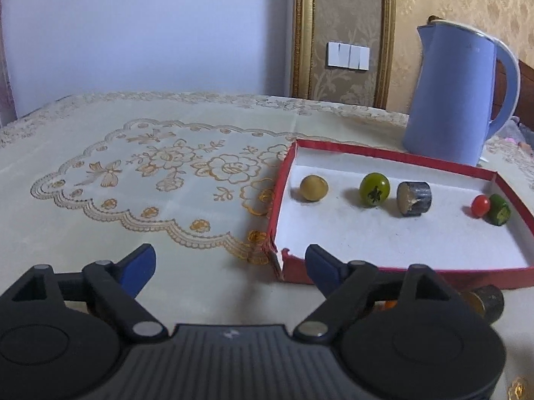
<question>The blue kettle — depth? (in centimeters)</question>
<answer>30 centimetres</answer>
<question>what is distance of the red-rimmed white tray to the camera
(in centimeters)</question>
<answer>23 centimetres</answer>
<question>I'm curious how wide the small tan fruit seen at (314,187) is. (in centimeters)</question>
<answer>3 centimetres</answer>
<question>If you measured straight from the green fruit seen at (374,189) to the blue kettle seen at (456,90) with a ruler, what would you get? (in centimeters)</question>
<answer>24 centimetres</answer>
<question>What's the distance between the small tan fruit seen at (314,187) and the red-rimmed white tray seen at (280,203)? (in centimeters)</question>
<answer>5 centimetres</answer>
